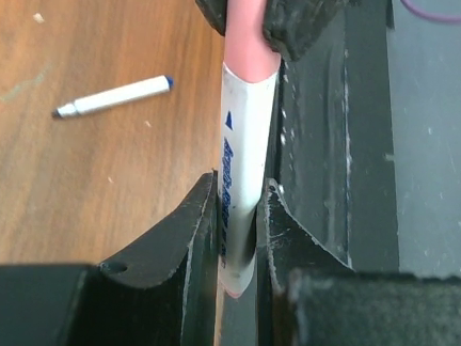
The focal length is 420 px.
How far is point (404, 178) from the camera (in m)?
0.377
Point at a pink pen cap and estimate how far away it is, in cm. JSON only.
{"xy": [251, 59], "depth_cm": 8.4}
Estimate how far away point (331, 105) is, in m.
0.375
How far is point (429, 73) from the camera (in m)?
0.440
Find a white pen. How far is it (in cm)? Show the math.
Location: (138, 91)
Edges: (52, 114), (172, 81)
Apparent size = sqrt((172 - 52)^2 + (114 - 81)^2) = 124 px
Real size ≈ 8.7 cm
Distance = focal length * real size / apparent size = 420 * 8.7 / 124 = 29.5 cm
